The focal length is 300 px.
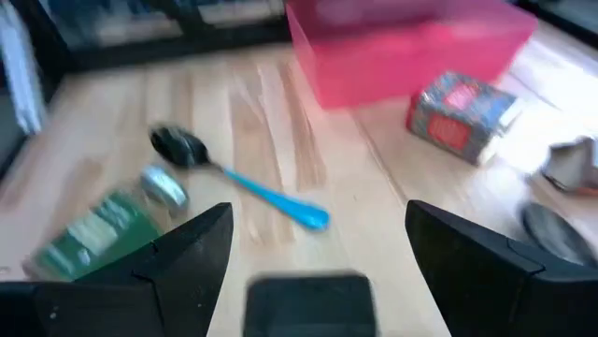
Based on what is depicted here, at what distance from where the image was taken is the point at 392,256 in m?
0.229

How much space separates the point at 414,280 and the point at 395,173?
0.331ft

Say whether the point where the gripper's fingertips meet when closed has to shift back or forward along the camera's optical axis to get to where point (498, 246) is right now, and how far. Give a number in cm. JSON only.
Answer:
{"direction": "back", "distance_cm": 3.6}

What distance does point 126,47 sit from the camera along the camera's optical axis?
1.519ft

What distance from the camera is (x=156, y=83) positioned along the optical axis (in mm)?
415

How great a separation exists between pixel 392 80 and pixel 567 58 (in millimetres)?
262

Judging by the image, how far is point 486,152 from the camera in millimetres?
270

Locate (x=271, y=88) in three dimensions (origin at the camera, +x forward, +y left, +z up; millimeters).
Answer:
(391, 33, 100)

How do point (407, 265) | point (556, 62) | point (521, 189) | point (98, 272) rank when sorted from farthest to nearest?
point (556, 62) > point (521, 189) > point (407, 265) > point (98, 272)

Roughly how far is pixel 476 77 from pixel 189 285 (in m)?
0.396

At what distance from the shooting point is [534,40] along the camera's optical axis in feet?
1.415

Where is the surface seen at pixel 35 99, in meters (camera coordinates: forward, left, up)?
(0.367, 0.320, 0.082)

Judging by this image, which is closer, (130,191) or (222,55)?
(130,191)

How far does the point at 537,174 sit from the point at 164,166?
0.353 meters

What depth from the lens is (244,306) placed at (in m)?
0.210

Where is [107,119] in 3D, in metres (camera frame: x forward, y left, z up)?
(0.368, 0.231, 0.058)

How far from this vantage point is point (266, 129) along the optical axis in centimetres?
33.7

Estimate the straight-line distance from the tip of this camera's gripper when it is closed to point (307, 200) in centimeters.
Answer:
15.9

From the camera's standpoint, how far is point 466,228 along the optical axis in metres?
0.084

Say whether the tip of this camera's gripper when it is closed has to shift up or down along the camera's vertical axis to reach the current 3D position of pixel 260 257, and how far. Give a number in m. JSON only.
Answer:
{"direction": "down", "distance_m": 0.052}

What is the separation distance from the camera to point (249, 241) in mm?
244

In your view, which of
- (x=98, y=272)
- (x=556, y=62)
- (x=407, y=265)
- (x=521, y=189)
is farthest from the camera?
(x=556, y=62)

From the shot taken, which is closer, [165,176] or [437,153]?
[165,176]

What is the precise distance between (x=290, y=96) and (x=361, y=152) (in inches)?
4.90

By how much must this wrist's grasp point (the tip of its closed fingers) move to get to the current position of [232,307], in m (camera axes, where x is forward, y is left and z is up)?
(0.101, 0.056, -0.079)

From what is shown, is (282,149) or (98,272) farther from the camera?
(282,149)

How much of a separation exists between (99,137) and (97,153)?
0.030 m
